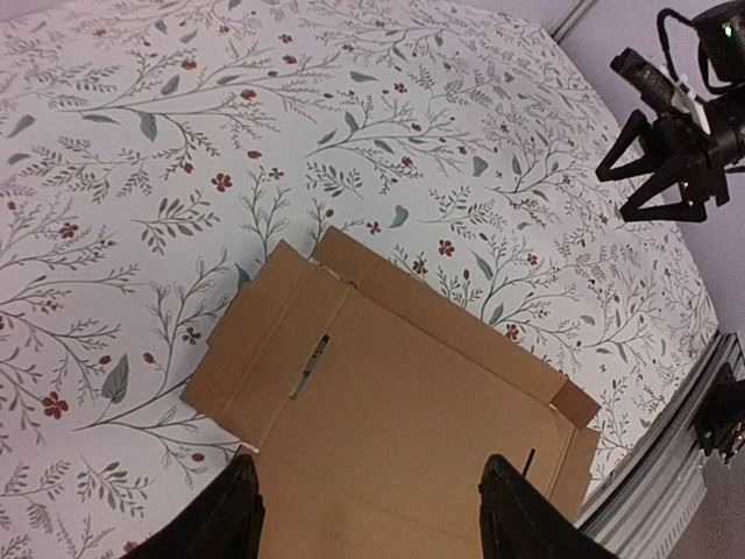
From fingertips to the box at (x=374, y=395), what's the distance?
=> Approx. 17.7cm.
